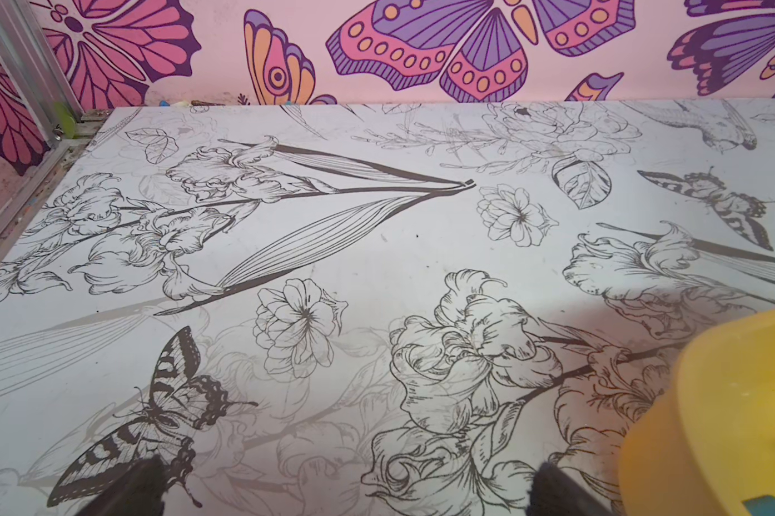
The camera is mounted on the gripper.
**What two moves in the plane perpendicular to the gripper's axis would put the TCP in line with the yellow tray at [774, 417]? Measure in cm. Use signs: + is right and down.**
20.3, 5.2

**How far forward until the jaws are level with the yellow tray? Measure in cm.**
6.9

